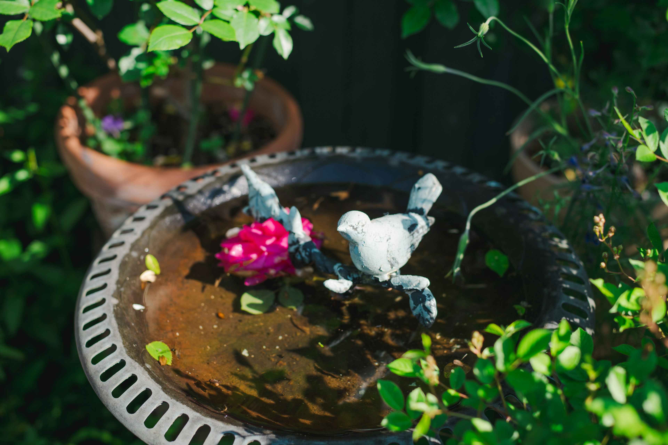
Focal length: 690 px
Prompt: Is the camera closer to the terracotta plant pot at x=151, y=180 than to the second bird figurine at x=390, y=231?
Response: Nope.

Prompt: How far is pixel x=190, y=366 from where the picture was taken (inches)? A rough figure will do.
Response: 22 inches.

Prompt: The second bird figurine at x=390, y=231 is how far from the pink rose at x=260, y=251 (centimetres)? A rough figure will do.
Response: 13 centimetres.

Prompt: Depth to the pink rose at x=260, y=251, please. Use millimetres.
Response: 613 millimetres.

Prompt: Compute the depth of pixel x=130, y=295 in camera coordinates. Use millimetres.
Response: 595 millimetres.

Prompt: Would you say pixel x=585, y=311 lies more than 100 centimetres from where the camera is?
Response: Nope.

